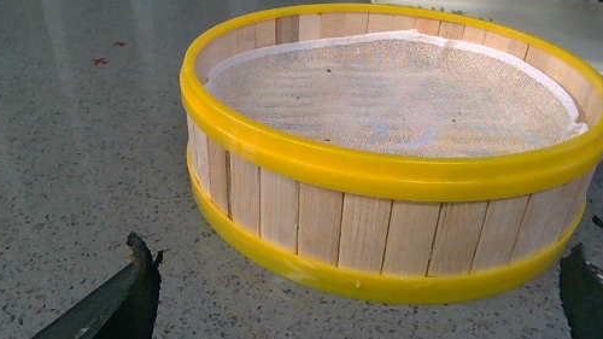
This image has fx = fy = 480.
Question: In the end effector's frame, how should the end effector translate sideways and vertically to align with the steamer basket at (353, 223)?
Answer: The gripper should go 1 centimetre to the right and 4 centimetres down.

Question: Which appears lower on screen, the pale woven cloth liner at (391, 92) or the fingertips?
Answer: In the photo, the fingertips appear lower than the pale woven cloth liner at (391, 92).

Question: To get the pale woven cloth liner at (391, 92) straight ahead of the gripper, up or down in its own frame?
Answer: It's down.

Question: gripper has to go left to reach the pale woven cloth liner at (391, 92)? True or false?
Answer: false

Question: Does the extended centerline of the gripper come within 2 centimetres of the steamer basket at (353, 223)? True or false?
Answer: false

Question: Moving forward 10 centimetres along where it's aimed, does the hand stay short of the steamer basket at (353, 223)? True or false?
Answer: false

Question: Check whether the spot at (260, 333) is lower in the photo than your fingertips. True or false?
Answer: True.

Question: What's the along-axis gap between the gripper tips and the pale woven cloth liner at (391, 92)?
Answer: 22 centimetres more.

